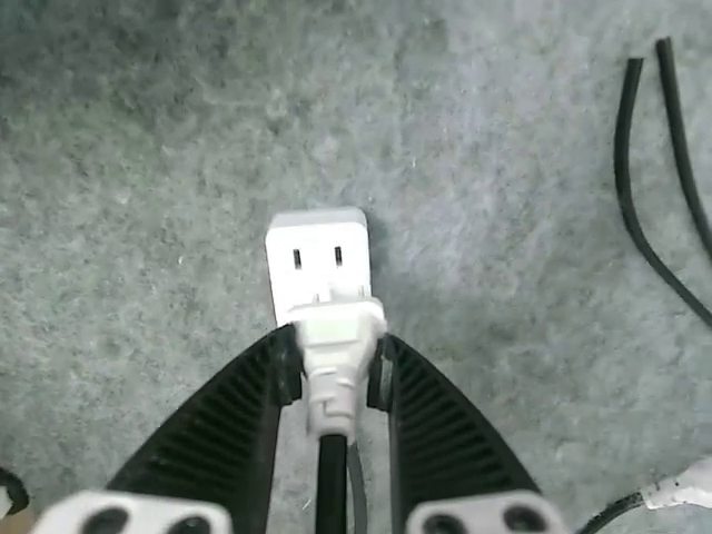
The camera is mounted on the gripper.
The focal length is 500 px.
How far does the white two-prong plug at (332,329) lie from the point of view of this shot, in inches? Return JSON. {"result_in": 4.9}
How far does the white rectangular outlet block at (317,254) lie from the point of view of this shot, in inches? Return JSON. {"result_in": 5.5}
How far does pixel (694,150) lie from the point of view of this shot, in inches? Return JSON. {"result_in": 6.3}
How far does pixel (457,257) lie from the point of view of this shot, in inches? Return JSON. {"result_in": 6.7}
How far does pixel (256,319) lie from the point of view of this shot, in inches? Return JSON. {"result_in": 6.9}
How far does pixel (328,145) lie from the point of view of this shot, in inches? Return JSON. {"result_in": 6.0}
